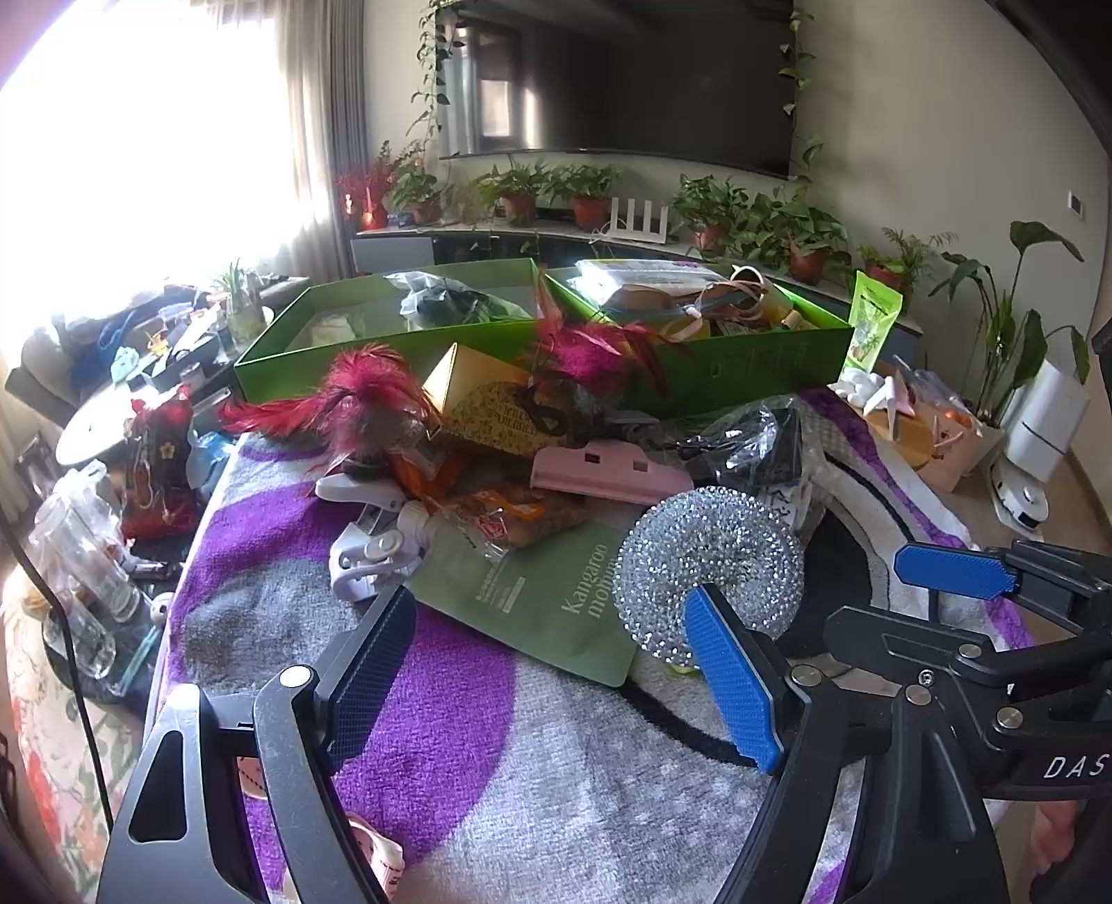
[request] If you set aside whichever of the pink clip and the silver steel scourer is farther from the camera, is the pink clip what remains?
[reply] no
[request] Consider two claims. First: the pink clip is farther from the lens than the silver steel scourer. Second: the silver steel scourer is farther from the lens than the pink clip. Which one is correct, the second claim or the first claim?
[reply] the first claim
